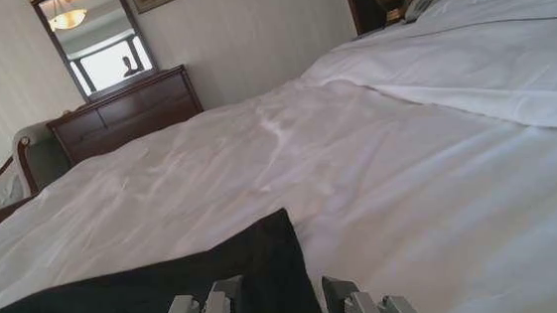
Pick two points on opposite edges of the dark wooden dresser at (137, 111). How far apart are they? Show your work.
Actual size: about 112.9 cm
Endpoints: (62, 144), (193, 87)
Size in pixels = sqrt((193 - 62)^2 + (144 - 87)^2) = 143 px
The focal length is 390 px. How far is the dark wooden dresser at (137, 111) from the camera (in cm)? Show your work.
Distance from the camera = focal length * actual size / size in pixels = 390 * 112.9 / 143 = 307.9 cm
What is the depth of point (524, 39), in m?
0.542
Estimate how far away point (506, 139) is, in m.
0.409
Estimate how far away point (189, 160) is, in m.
0.888
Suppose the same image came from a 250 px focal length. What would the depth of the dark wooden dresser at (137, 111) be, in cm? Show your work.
Distance from the camera = focal length * actual size / size in pixels = 250 * 112.9 / 143 = 197.4 cm
